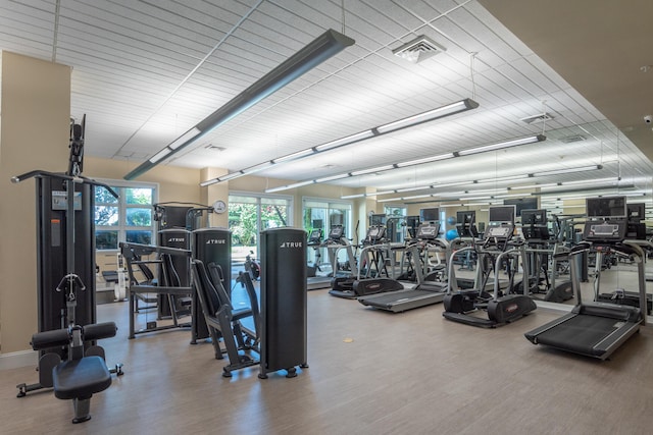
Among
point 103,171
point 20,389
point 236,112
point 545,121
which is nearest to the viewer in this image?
point 20,389

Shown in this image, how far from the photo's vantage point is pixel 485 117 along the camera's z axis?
6.36 meters

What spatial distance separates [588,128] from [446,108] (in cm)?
443

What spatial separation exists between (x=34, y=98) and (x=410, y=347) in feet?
17.1

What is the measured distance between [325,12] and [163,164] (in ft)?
26.5

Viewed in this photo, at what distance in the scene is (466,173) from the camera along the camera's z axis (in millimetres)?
11914

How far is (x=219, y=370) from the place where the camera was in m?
3.44

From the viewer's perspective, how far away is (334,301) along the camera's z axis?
23.0 feet

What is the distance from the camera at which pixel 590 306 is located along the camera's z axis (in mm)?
4910

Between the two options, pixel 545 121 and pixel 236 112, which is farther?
pixel 545 121

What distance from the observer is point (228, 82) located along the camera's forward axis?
4.84 metres

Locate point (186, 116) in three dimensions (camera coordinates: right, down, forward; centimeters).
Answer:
(-248, -178, 614)

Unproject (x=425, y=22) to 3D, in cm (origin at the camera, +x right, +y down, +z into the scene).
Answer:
(100, -196, 350)

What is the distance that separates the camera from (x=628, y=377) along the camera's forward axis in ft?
10.5

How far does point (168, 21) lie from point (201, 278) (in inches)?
102

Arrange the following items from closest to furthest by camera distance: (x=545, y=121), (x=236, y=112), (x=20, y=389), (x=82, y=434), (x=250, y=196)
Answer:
(x=82, y=434)
(x=20, y=389)
(x=236, y=112)
(x=545, y=121)
(x=250, y=196)

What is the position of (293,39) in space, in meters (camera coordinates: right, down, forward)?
(-0.36, -1.96, 3.81)

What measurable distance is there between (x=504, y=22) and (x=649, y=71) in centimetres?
232

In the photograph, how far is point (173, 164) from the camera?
10078mm

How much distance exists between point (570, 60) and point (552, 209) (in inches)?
226

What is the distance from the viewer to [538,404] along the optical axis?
2711 millimetres

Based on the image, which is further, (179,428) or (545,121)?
(545,121)

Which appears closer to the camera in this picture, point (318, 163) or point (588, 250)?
point (588, 250)
